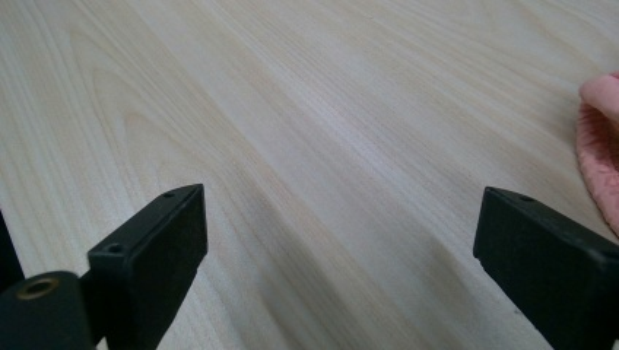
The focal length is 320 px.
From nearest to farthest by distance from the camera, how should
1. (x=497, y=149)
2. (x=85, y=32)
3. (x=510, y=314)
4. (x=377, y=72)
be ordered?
(x=510, y=314)
(x=497, y=149)
(x=377, y=72)
(x=85, y=32)

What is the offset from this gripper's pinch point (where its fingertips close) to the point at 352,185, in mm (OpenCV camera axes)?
(9, -2, 18)

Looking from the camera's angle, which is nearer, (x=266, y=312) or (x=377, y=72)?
(x=266, y=312)

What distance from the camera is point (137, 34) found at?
0.601 feet

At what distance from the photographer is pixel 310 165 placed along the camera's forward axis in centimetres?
13.6

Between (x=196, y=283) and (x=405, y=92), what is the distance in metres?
0.121

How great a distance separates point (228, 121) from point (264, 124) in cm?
1.8

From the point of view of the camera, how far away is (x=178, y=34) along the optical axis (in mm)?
179

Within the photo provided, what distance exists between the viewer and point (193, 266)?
0.084m

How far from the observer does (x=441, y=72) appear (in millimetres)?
148

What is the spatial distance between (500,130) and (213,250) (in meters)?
0.128

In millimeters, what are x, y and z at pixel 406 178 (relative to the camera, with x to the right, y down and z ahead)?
(40, 2, 129)

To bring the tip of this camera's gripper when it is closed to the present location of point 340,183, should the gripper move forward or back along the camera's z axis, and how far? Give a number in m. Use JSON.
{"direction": "forward", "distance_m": 0.019}

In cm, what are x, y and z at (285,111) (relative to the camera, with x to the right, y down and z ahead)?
(-1.1, -3.0, 14.9)

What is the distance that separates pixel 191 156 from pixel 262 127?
35 mm

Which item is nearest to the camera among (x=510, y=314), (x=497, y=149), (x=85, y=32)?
(x=510, y=314)

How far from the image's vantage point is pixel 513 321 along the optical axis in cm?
10.4

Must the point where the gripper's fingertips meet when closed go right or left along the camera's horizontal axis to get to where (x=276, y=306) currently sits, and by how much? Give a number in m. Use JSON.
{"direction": "left", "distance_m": 0.021}

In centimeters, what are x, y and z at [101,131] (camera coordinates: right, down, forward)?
(-10.3, -2.1, 15.7)

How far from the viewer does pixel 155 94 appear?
6.41 inches

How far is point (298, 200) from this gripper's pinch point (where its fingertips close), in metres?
0.023

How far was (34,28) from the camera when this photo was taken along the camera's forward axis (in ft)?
0.643

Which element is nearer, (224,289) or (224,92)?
(224,289)

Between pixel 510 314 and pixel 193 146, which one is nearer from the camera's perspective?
pixel 510 314

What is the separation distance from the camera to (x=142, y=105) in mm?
161

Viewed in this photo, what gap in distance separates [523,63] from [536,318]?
0.124 meters

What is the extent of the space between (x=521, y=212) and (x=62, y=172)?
0.600 feet
